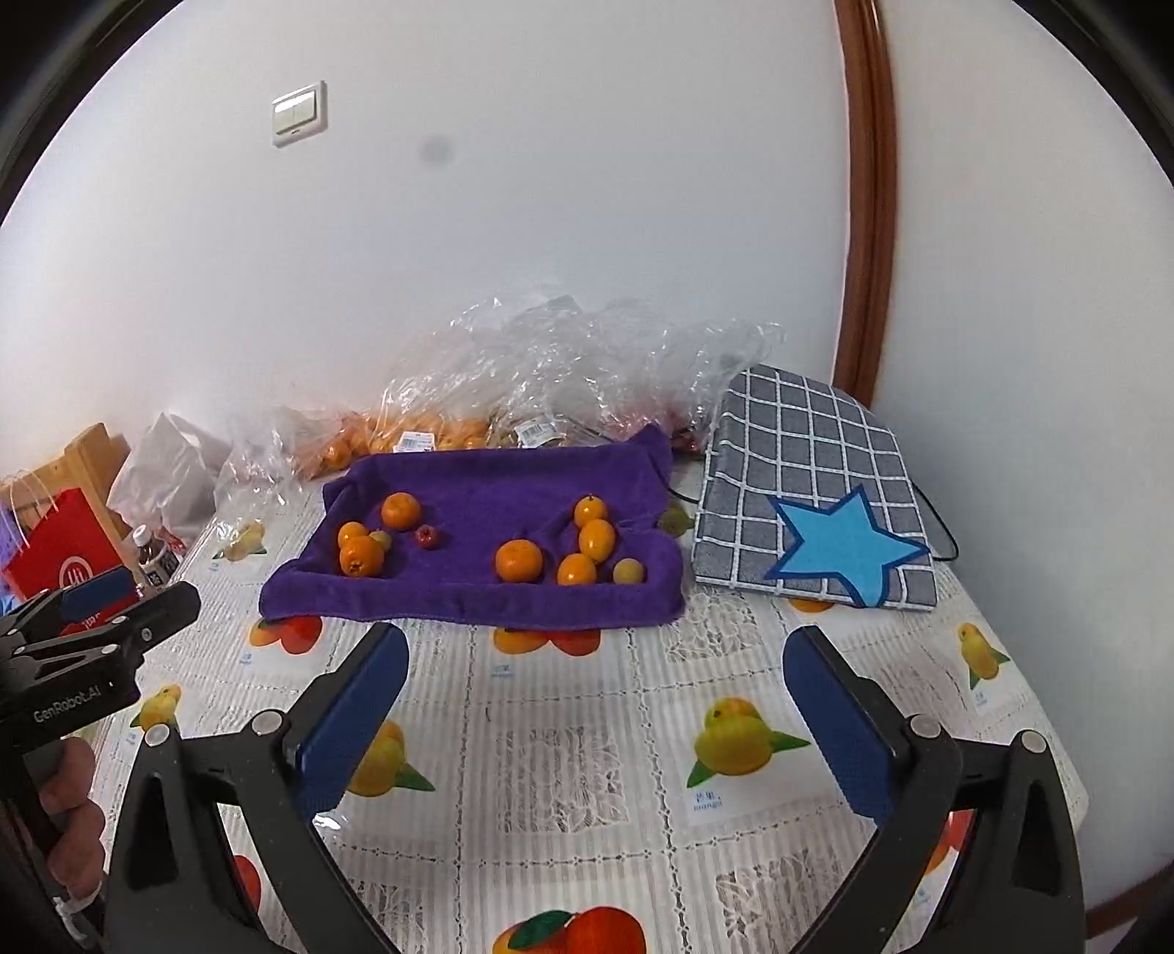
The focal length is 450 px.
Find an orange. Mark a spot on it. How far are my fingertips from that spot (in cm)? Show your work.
Where the fingertips would meet: at (599, 623), depth: about 12.9 cm
Orange: at (519, 558), depth: about 36.8 cm
Forward = object depth - fingertip depth = 36.8 - 12.9 = 23.9 cm
Right of the fingertips: about -6.4 cm
Down from the fingertips: about 1.2 cm
Straight-line distance = sqrt(forward^2 + right^2 + down^2) = sqrt(23.9^2 + (-6.4)^2 + 1.2^2) = 24.8 cm
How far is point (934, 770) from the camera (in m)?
0.05
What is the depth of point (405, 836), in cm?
20.2
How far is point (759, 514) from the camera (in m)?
0.42
